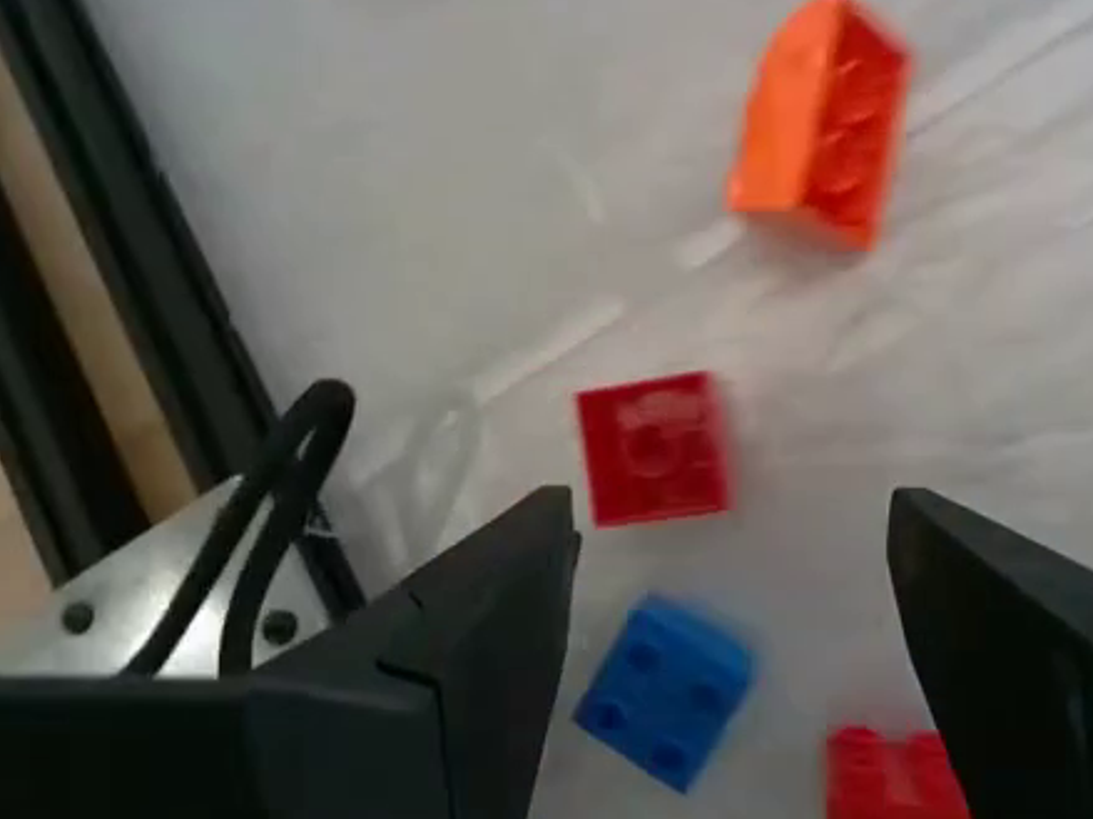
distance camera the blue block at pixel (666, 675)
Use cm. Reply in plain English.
The depth of the blue block at pixel (666, 675) is 18.3 centimetres.
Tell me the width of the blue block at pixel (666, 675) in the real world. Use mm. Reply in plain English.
The blue block at pixel (666, 675) is roughly 31 millimetres across.
